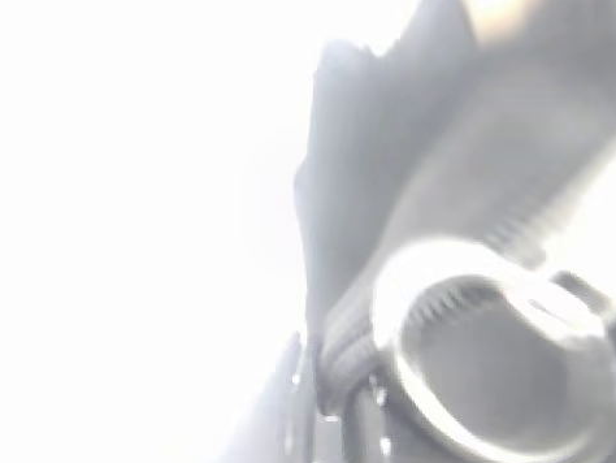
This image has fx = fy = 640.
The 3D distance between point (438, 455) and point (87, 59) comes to 0.187 metres.
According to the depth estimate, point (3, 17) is 0.226 metres from the camera.
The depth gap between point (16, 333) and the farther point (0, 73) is 0.038 metres.
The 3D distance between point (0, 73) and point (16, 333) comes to 0.092 metres.
